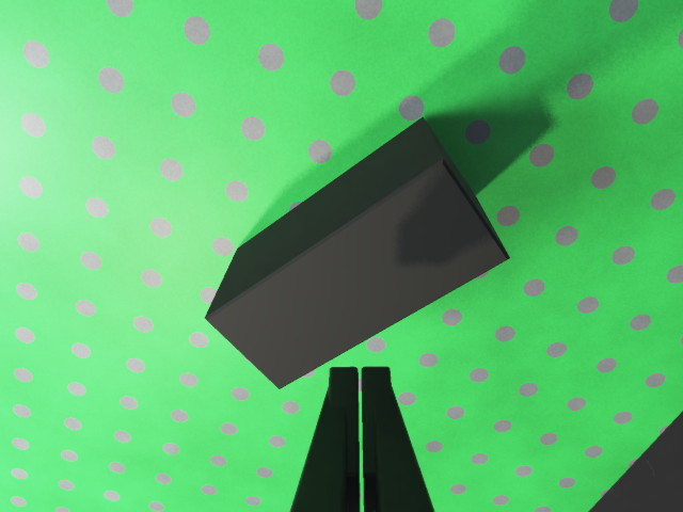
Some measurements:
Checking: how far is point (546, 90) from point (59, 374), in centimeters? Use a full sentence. The vector from point (546, 90) to point (59, 374) has a length of 21.9cm.
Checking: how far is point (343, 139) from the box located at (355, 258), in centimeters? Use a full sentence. The vector from point (343, 139) to the box located at (355, 258) has a length of 4.9cm.
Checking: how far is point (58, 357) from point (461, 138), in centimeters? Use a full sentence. The vector from point (58, 357) to point (461, 138) has a length of 18.4cm.
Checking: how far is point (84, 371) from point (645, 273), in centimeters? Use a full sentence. The vector from point (84, 371) to point (645, 273) has a length of 22.6cm.
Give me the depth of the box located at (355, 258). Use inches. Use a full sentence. From the lens, the box located at (355, 258) is about 5.1in away.
